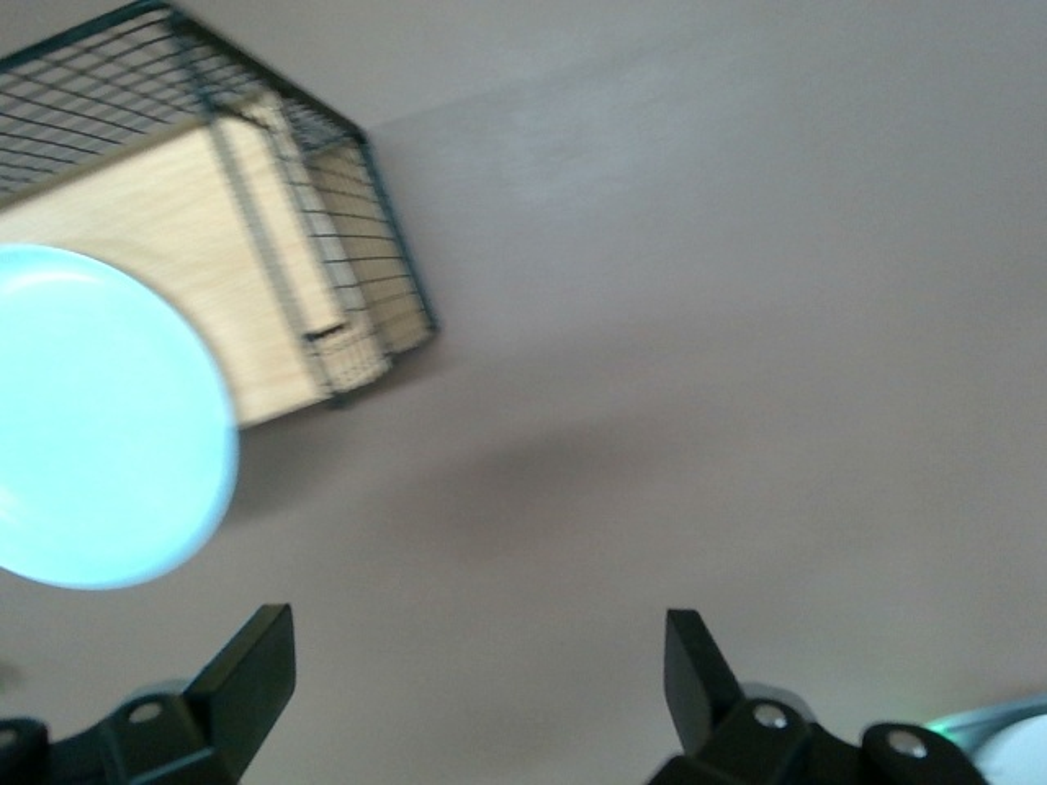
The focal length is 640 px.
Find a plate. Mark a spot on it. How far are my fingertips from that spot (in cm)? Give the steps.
Where the fingertips would meet: pixel (486, 625), depth ~ 16.4 cm
Plate: pixel (90, 426), depth ~ 34.5 cm
Ahead = object depth - fingertip depth = 34.5 - 16.4 = 18.1 cm
Right of the fingertips ~ -23.0 cm
Down from the fingertips ~ -4.3 cm
Straight-line distance = sqrt(ahead**2 + right**2 + down**2) = sqrt(18.1**2 + (-23.0)**2 + (-4.3)**2) = 29.6 cm
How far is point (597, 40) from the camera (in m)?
0.44
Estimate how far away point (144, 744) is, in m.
0.10
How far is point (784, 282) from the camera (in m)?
0.47
